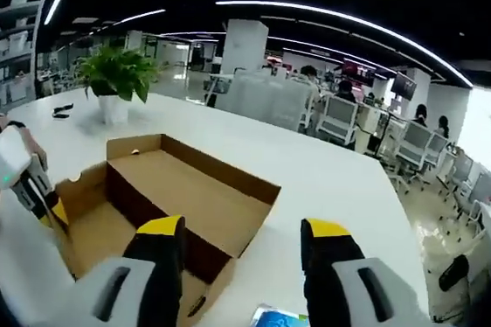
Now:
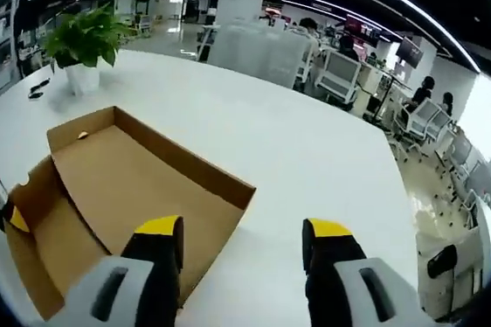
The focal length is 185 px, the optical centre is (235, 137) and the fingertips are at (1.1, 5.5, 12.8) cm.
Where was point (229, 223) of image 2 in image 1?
[259, 216]
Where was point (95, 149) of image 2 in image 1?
[149, 163]
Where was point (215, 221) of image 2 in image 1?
[246, 216]
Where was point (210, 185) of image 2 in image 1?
[244, 188]
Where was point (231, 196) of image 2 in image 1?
[261, 194]
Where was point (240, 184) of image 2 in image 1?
[268, 184]
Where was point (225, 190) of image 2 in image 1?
[255, 190]
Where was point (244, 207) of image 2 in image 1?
[271, 202]
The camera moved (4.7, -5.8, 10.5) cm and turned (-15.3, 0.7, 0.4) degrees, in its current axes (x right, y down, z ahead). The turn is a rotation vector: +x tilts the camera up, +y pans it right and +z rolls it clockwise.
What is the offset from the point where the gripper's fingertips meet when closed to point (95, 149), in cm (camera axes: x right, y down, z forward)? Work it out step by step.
In image 1: (149, 163)
Lens distortion: too large to triangulate
Depth ≈ 23.6 cm
Right of the camera ≈ -22.7 cm
Down from the camera ≈ 1.9 cm
Offset = (right, down, depth) - fingertips = (-22.7, 1.9, 23.6) - (1.1, 5.5, 12.8) = (-23.8, -3.6, 10.8) cm
Between the fingers? no
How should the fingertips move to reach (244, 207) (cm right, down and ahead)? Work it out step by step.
In image 1: (271, 202)
Lens distortion: small
Without the rotation = (271, 202) rotated by (15.3, -0.7, -0.4) degrees = (267, 150)
Disparity in y = 150 - 207 = -57 px
Pixels from centre = 150 - 137 = 13 px
Depth = (focal length * move down - pixels from centre * move ahead) / disparity = (185 * (-5.8) - 13 * 10.5) / (-57) = (-1073 - 136.5) / (-57) = -1209.5 / (-57) = 21.2 cm
Right of the camera ≈ 1.1 cm
Down from the camera ≈ 8.5 cm
Offset = (right, down, depth) - fingertips = (1.1, 8.5, 21.2) - (1.1, 5.5, 12.8) = (0.0, 3.0, 8.4) cm
Between the fingers? no
